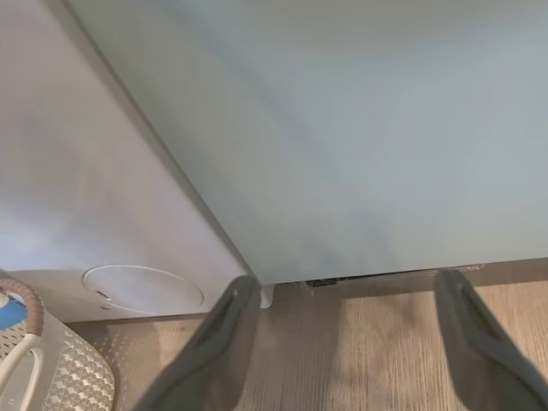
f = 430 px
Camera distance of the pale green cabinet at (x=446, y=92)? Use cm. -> approx. 21.6 centimetres
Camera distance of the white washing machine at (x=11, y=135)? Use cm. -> approx. 27.9 centimetres
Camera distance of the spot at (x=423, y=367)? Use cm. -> approx. 38.7 centimetres
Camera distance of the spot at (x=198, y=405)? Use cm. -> approx. 7.4 centimetres
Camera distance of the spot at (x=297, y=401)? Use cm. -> approx. 40.8 centimetres
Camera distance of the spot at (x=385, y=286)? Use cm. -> approx. 45.1 centimetres
